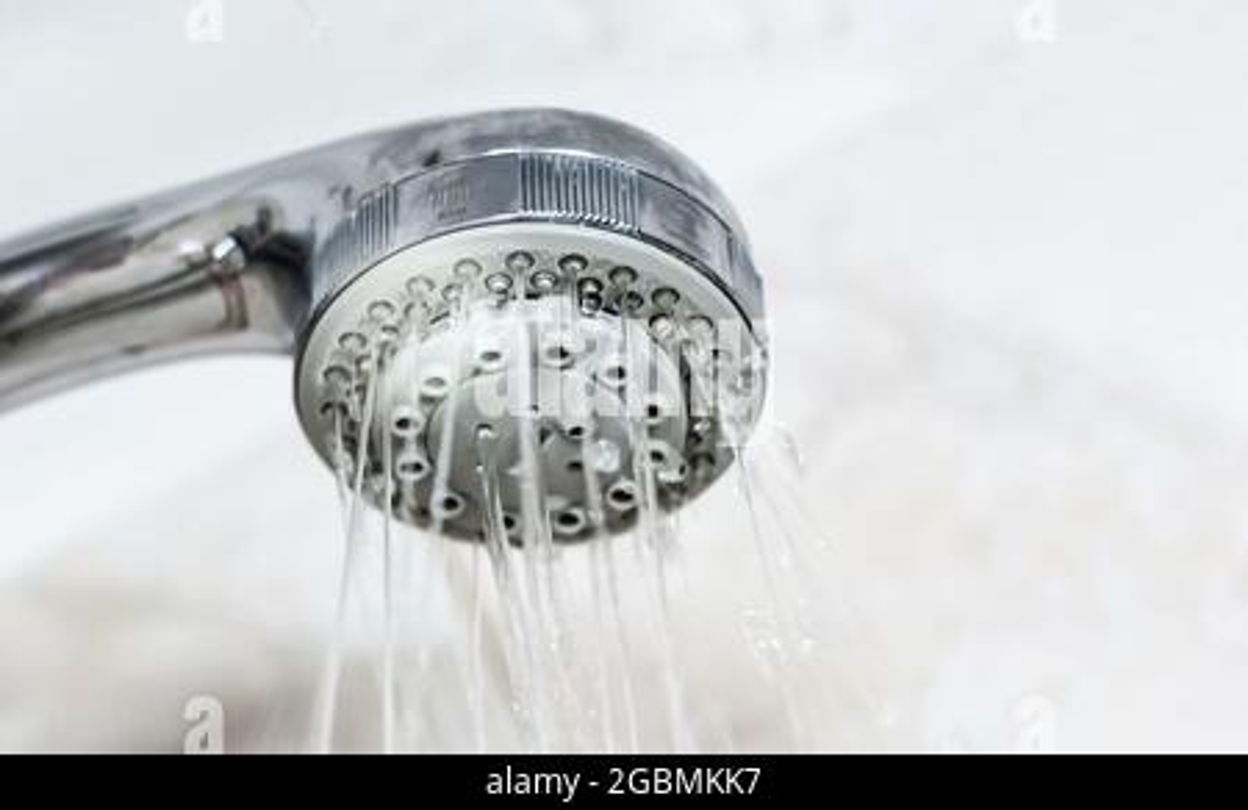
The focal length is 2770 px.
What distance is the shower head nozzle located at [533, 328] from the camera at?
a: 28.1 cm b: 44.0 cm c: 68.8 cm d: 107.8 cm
b
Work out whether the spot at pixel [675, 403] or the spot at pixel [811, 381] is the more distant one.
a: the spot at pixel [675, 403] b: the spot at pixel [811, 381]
b
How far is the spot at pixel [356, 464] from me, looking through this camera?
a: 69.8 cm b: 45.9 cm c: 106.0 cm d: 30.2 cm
b
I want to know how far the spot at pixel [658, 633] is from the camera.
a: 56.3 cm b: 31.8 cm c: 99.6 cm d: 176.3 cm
a
